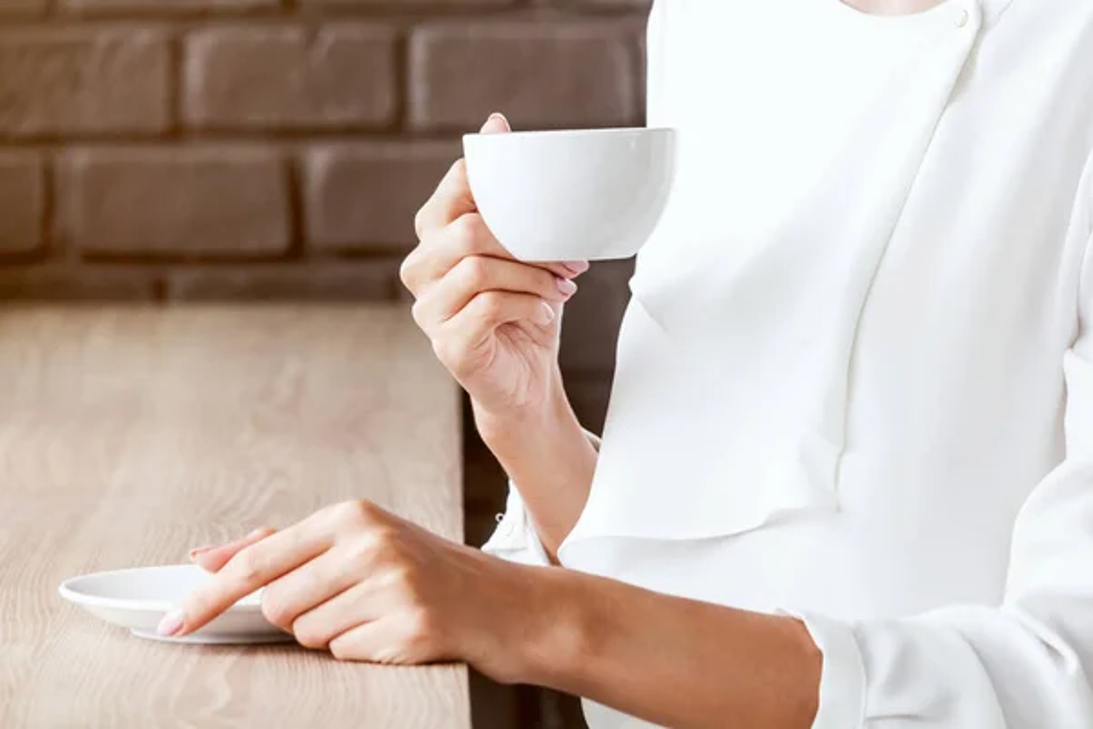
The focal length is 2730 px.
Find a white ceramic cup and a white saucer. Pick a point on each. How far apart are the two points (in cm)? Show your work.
White ceramic cup: pixel (571, 190), depth ≈ 127.0 cm
White saucer: pixel (161, 598), depth ≈ 126.8 cm
Difference across the image ≈ 26.9 cm
Depth difference = 127.0 − 126.8 = 0.2 cm
Distance = √(difference across the image² + depth difference²) = √(26.9² + 0.2²) = 26.9 cm
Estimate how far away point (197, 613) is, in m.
1.19
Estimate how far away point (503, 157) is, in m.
1.27
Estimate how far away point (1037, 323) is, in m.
1.43
